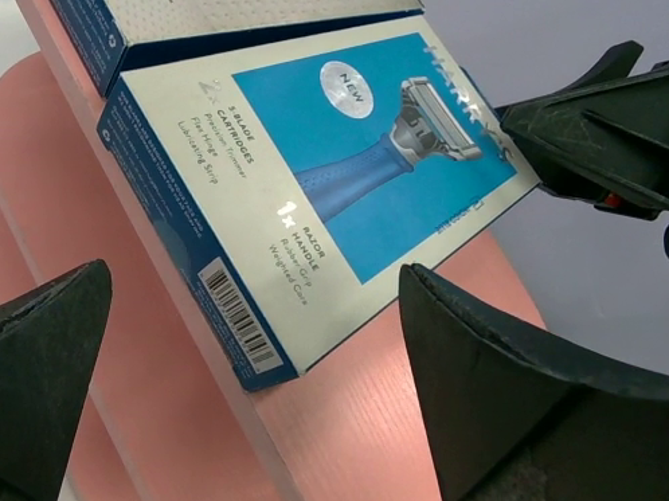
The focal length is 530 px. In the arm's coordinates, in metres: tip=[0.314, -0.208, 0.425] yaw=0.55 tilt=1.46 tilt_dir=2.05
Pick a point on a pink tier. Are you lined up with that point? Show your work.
Pink tier: at (337, 438)
Spot straight below the gripper: (227, 293)
Gap right in the image ≈ 0.061 m
Gap up in the image ≈ -0.033 m
Image right, in the arm's axes = (cos(yaw), sin(yaw)) = (cos(0.55), sin(0.55)) = (0.853, 0.523)
Image up, in the arm's axes = (-sin(yaw), cos(yaw)) = (-0.523, 0.853)
Move = gap right × image right + gap up × image up = 0.061 × (0.853, 0.523) + (-0.033) × (-0.523, 0.853) = (0.069, 0.004) m
Target = tip + move = (0.314, -0.208) + (0.069, 0.004) = (0.383, -0.204) m
Length of the move = √(0.069² + 0.004²) = 0.069 m
Lined up (within 0.02 m)? 0.069 ≥ 0.02, so no
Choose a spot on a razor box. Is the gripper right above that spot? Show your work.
Razor box: at (296, 169)
Spot straight below the gripper: (227, 293)
Gap right in the image ≈ 0.020 m
Gap up in the image ≈ 0.049 m
Image right, in the arm's axes = (cos(yaw), sin(yaw)) = (cos(0.55), sin(0.55)) = (0.853, 0.523)
Image up, in the arm's axes = (-sin(yaw), cos(yaw)) = (-0.523, 0.853)
Move = gap right × image right + gap up × image up = 0.020 × (0.853, 0.523) + 0.049 × (-0.523, 0.853) = (-0.009, 0.052) m
Target = tip + move = (0.314, -0.208) + (-0.009, 0.052) = (0.305, -0.156) m
Length of the move = √((-0.009)² + 0.052²) = 0.053 m
Lined up (within 0.02 m)? 0.053 ≥ 0.02, so no
